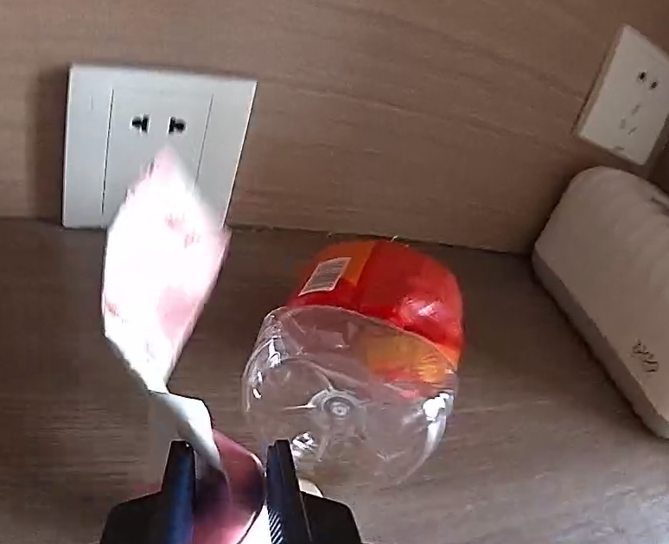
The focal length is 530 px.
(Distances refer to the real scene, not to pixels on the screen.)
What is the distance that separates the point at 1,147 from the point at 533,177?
31.4 cm

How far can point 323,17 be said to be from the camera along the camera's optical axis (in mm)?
232

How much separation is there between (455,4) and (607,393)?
0.754 ft

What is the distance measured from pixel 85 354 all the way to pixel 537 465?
0.20 metres

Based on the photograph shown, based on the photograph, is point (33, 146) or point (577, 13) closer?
point (33, 146)

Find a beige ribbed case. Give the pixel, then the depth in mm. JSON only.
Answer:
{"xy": [656, 301], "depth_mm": 270}

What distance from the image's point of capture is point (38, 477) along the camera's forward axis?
0.459 ft

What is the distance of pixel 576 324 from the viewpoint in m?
0.32

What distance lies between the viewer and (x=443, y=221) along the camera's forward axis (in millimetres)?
336

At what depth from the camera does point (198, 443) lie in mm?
112

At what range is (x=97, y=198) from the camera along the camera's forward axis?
0.783 ft

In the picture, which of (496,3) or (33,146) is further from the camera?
(496,3)

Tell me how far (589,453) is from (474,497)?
0.09 metres

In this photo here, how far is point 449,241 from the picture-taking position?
0.35 meters

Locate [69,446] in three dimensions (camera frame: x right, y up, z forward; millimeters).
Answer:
(-87, -57, 153)

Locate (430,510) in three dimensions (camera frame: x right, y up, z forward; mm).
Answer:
(39, -87, 182)

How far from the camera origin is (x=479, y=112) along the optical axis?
292 mm

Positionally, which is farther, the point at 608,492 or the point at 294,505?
the point at 608,492
